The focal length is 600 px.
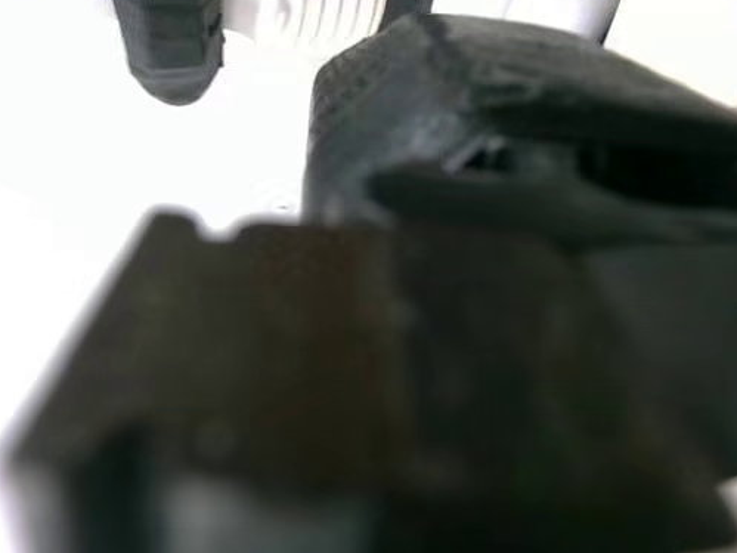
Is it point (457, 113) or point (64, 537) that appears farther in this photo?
point (457, 113)

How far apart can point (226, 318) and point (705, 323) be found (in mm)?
49

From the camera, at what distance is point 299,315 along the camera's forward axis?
63 mm

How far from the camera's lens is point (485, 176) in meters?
0.072

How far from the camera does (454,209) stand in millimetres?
70

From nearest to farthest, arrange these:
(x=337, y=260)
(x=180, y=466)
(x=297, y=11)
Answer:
(x=180, y=466), (x=337, y=260), (x=297, y=11)

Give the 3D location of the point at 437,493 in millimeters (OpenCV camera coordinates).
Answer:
(5, 17, 48)

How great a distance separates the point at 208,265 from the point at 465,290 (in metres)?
0.031

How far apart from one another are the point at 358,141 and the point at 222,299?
0.039m

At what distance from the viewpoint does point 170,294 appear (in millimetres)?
69

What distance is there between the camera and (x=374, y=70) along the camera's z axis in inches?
4.89

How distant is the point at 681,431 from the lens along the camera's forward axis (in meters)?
0.063

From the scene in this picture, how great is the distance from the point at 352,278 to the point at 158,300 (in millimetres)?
23

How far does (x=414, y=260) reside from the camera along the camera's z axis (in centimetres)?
6.7

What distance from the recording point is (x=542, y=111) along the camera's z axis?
0.276 ft

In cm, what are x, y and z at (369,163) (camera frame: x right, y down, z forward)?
(0.0, -1.6, 8.5)

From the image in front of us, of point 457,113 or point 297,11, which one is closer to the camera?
point 457,113

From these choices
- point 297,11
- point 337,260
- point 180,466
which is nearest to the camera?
point 180,466

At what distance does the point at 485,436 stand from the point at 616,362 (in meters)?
0.017

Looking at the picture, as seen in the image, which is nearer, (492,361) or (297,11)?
(492,361)

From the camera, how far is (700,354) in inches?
2.43

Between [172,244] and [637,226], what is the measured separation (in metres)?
0.056

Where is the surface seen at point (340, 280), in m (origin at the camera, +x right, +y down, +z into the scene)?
(-0.003, 0.000, 0.066)
